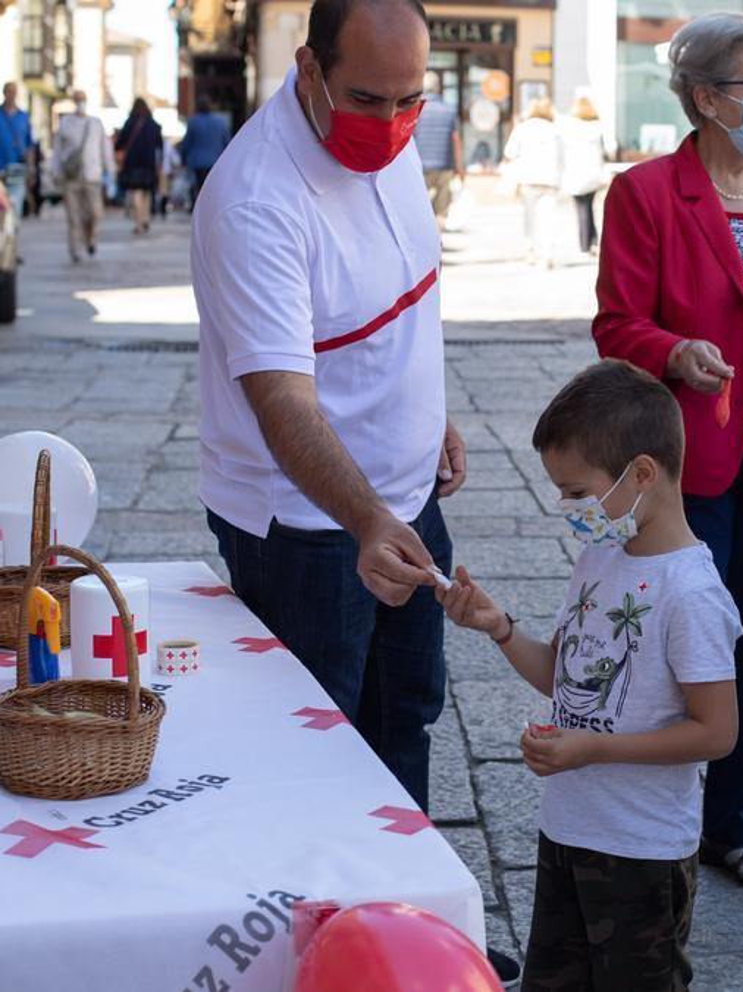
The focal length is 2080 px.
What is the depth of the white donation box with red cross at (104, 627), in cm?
281.1
